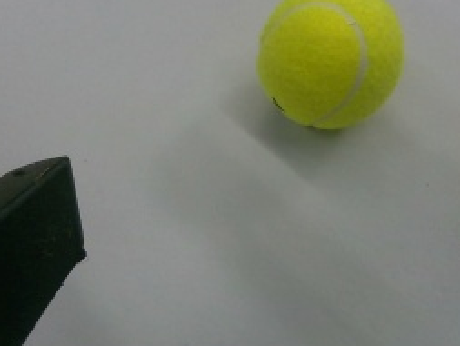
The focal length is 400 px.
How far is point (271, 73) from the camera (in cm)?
17.2
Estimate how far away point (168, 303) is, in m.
0.170
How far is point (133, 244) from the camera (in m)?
0.181
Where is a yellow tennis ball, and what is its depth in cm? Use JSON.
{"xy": [331, 37], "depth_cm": 15.5}
